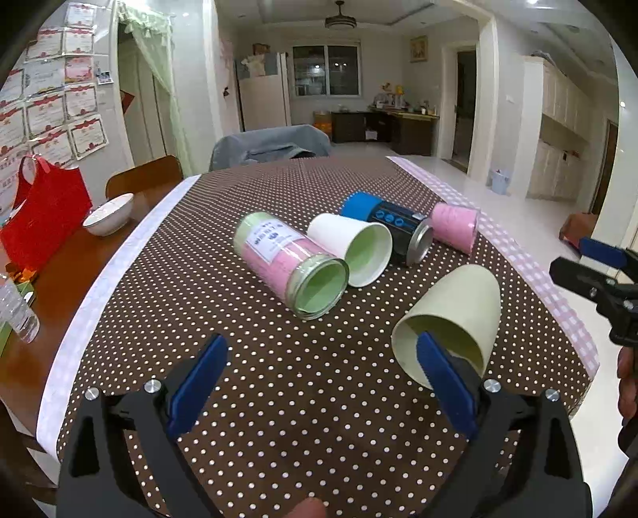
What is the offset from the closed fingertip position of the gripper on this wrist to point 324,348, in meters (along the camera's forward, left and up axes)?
(0.088, -0.004, -0.040)

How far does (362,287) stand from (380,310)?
3.9 centimetres

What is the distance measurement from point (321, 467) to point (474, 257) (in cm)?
32.6

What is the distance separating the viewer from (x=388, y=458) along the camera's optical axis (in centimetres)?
13.3

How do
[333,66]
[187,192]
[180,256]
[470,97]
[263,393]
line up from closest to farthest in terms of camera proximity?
[263,393] → [180,256] → [187,192] → [470,97] → [333,66]

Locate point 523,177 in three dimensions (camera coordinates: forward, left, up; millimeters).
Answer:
(2274, -2693, 1193)

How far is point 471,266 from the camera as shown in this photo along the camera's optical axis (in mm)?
195

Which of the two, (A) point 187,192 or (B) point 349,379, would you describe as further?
(A) point 187,192

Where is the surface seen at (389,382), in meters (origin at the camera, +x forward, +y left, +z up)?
(0.185, -0.058, -0.096)

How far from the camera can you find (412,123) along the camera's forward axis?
10.697ft

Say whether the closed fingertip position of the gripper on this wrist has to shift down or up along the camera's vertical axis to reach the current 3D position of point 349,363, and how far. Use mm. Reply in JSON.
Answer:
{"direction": "down", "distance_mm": 49}

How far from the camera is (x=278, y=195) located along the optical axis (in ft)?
1.631

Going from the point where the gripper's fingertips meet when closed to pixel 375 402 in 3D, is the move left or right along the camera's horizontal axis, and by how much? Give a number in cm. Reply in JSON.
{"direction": "right", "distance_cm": 4.4}

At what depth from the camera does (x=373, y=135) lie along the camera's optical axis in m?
4.286

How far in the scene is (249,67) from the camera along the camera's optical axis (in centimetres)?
262.0

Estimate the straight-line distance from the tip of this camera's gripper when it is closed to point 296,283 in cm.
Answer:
8.3

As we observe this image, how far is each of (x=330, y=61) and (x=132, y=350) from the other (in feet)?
17.444

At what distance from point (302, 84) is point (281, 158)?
426.4 centimetres

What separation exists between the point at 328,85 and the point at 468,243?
5.049 meters

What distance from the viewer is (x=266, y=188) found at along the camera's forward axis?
532mm

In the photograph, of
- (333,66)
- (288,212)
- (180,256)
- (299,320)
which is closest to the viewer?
(299,320)

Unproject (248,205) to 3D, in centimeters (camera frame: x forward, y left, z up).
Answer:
(46.7, 14.6, 12.4)

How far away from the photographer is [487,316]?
0.144m

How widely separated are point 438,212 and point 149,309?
1.347 ft

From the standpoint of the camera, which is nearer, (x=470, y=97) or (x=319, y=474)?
(x=319, y=474)

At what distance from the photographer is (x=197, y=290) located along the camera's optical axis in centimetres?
28.0

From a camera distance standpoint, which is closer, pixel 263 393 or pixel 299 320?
pixel 263 393
